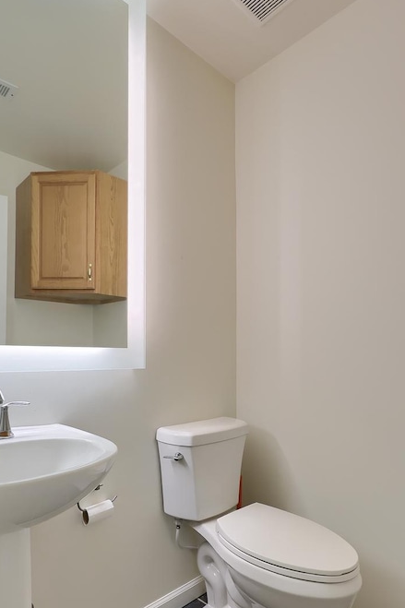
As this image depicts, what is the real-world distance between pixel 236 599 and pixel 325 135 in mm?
1844

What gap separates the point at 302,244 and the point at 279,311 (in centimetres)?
30

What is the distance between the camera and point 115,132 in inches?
60.0

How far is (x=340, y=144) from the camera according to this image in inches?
66.6

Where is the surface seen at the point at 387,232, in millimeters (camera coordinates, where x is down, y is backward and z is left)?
(-243, -1531, -665)

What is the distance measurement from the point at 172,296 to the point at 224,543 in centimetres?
95

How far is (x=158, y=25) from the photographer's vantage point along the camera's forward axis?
175 cm

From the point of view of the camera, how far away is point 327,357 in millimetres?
1611

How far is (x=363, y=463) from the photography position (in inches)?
57.7

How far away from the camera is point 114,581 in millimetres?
1266

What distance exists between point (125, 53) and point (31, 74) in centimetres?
41

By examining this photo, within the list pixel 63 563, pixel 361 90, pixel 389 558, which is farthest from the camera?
pixel 361 90

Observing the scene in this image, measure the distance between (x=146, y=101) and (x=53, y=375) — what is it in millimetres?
1129

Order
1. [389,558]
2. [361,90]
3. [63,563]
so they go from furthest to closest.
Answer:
[361,90] → [389,558] → [63,563]

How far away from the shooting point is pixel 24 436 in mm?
986

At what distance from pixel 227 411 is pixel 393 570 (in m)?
0.87

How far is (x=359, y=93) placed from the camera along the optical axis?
1.67 m

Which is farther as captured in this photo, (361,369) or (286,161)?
(286,161)

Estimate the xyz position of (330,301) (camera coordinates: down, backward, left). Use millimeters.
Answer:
(3, -1638, -512)

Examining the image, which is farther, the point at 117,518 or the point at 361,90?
the point at 361,90

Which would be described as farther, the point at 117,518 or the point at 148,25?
the point at 148,25

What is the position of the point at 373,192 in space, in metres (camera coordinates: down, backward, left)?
(-0.40, -1.58, -0.63)

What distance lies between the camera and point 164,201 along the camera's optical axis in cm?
166
